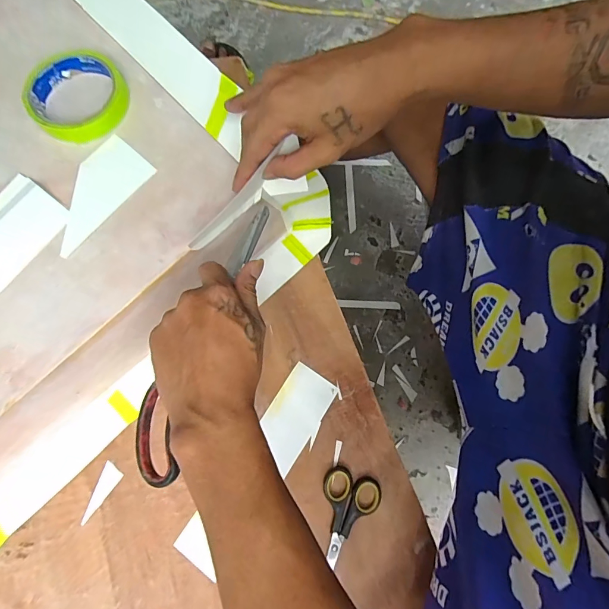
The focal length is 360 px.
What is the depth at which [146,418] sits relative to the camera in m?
0.29

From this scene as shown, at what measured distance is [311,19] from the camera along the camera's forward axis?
33.31 inches

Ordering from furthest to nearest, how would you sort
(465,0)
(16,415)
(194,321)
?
(465,0)
(16,415)
(194,321)

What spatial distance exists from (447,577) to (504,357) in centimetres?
19.6

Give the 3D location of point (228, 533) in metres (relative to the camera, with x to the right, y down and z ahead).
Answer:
(-0.041, 0.124, 0.196)

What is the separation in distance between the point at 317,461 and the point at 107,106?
0.42m

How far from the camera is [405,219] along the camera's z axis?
0.73m

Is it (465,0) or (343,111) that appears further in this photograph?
(465,0)

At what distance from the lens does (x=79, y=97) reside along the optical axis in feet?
1.17

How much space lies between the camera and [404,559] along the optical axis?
15.07 inches

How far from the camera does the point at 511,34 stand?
0.23 meters

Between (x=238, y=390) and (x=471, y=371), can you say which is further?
(x=471, y=371)

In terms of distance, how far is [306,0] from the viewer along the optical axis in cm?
85.9

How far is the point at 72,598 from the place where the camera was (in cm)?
38.3

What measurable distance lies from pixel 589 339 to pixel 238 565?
1.061 feet

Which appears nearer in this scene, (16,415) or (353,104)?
(353,104)

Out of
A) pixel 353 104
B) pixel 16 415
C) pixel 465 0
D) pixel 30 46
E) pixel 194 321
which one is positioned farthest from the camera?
pixel 465 0

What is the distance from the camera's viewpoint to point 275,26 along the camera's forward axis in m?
0.85

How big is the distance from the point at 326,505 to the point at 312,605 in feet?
0.75

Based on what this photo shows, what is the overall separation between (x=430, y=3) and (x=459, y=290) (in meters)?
0.85

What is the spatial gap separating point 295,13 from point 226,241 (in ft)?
2.62

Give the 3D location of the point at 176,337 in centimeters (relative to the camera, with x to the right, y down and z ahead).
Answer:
(-9.2, 2.4, 26.1)

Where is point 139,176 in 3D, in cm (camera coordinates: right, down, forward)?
(-15.4, -11.9, 33.8)
